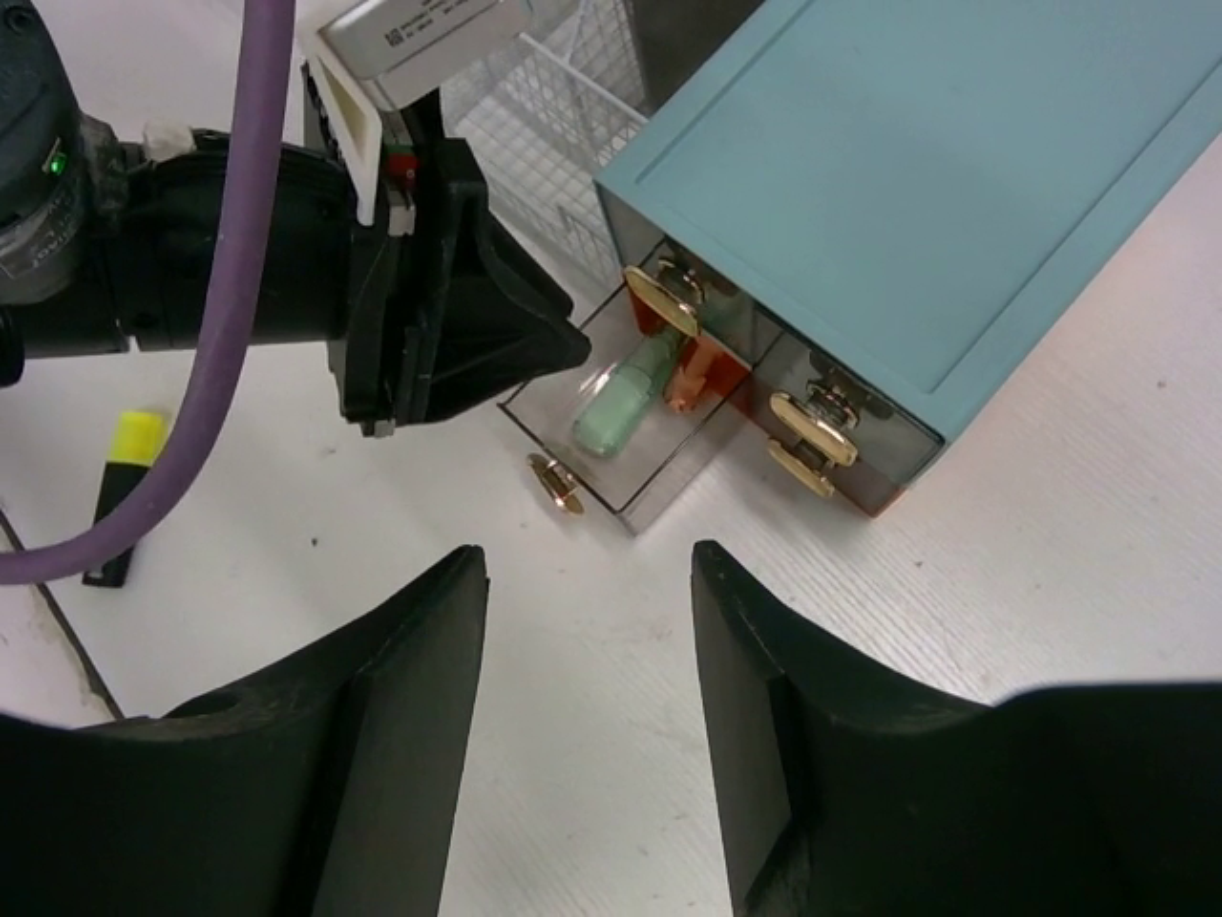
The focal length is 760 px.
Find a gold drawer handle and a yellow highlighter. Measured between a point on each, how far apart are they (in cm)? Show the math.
Gold drawer handle: pixel (812, 428), depth ≈ 28.6 cm
Yellow highlighter: pixel (142, 430), depth ≈ 45.1 cm
Gap across the image ≈ 36.0 cm
Depth gap = 45.1 - 28.6 = 16.5 cm
Total distance = √(gap across the image² + depth gap²) = √(36.0² + 16.5²) = 39.6 cm
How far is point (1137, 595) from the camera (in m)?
0.356
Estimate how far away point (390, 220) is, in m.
0.194
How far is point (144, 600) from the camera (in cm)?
43.5
